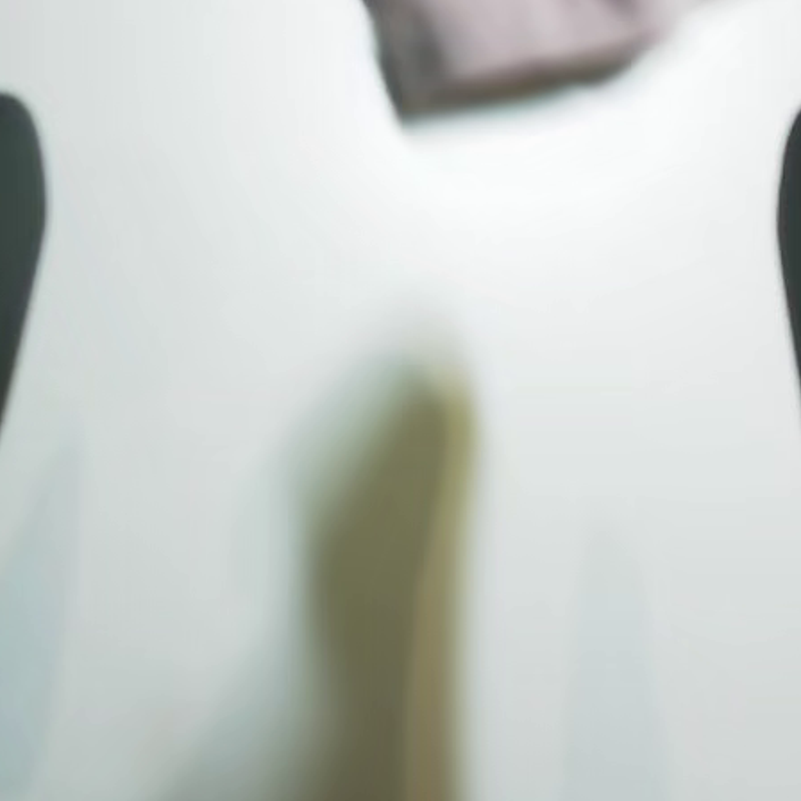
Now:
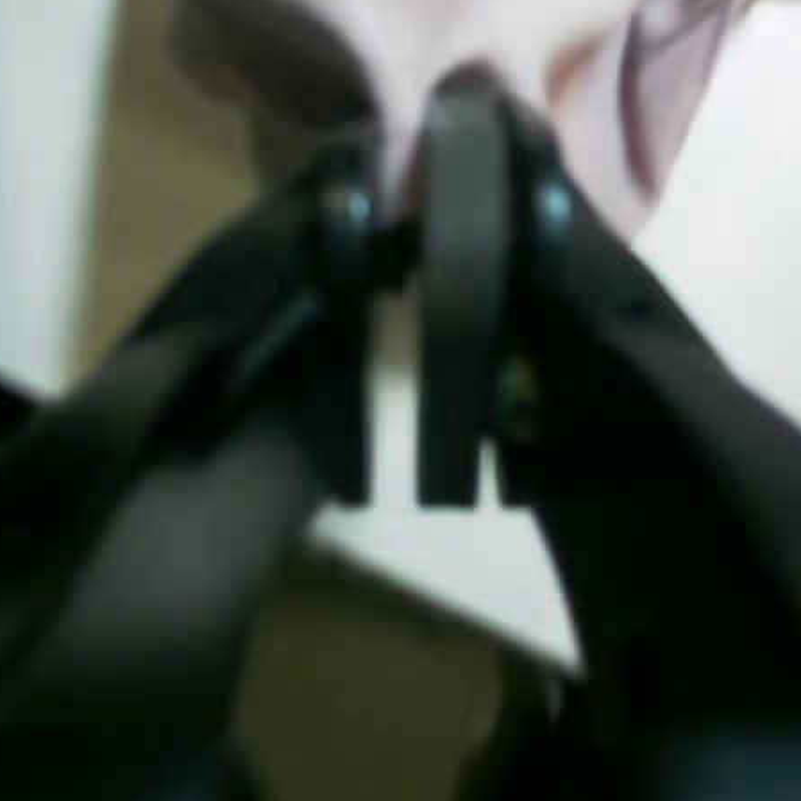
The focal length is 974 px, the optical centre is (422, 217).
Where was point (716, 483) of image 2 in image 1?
on the gripper
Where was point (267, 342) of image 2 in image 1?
on the gripper
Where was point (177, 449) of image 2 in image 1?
on the gripper
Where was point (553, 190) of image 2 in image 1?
moved
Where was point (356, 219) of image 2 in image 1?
moved
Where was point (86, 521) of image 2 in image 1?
on the gripper
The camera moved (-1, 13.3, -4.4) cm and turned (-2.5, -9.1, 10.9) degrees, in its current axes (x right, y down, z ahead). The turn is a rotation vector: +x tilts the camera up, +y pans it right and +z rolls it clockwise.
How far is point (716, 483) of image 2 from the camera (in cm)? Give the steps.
Match in image 1: it moves with the camera, so can't triangulate
Depth by eye ≈ 6.6 cm
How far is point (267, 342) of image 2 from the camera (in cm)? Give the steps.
Match in image 1: it moves with the camera, so can't triangulate
Depth by eye ≈ 8.4 cm
